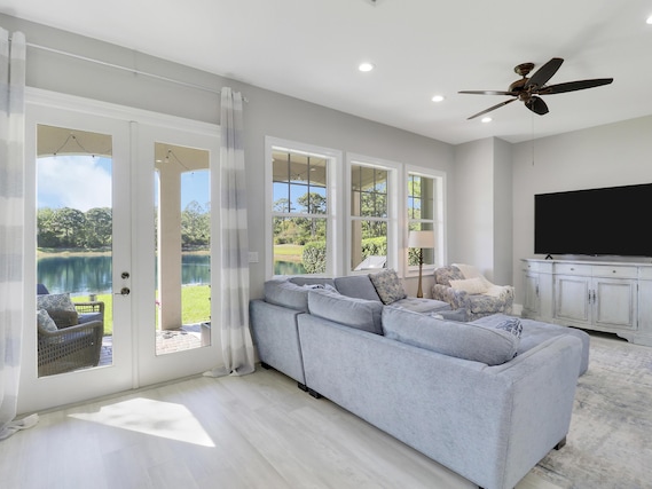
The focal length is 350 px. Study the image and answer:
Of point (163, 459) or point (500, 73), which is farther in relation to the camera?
point (500, 73)

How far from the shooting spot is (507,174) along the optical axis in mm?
5731

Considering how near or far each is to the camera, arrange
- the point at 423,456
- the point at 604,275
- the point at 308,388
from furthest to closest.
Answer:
the point at 604,275 → the point at 308,388 → the point at 423,456

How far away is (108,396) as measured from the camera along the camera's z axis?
9.66ft

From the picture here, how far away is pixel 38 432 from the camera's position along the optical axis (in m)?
2.44

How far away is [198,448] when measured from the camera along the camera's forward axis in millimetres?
2209

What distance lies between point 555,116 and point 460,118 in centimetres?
124

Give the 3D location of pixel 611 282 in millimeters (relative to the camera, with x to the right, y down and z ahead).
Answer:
(3748, 496, 4393)

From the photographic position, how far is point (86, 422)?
8.40 ft

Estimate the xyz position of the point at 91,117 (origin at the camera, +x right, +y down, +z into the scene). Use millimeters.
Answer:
(-1899, -1032, 2914)

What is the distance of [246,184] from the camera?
3716 millimetres

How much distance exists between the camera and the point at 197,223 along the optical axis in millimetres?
3430

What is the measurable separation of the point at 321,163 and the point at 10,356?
3.42 metres

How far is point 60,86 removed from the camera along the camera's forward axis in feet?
9.14

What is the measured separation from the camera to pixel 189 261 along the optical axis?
3388 mm

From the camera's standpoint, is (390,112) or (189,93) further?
(390,112)

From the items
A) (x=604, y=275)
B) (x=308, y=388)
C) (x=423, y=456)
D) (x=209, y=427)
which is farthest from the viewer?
(x=604, y=275)

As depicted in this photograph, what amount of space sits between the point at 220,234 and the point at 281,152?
127 cm

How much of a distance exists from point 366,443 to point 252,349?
1620 mm

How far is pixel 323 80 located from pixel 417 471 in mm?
3450

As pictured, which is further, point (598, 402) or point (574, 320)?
point (574, 320)

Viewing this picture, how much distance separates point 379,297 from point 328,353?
1886 mm

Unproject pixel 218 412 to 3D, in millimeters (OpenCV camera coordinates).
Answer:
(-802, 1264, 2649)
